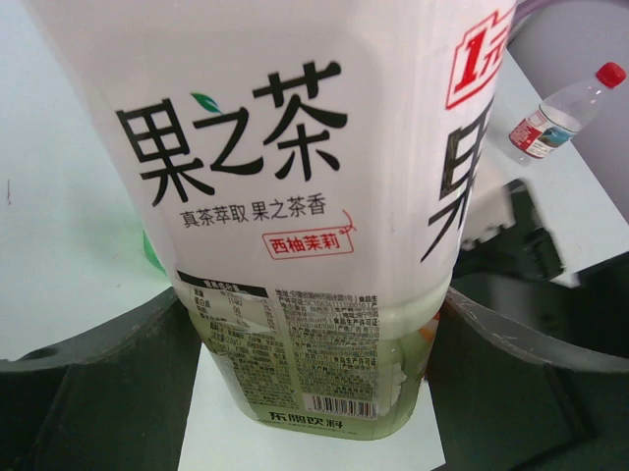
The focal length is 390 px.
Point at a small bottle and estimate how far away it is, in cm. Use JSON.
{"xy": [566, 112], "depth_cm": 54.3}
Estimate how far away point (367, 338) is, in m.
0.095
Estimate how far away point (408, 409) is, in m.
0.127
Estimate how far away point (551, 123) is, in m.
0.555
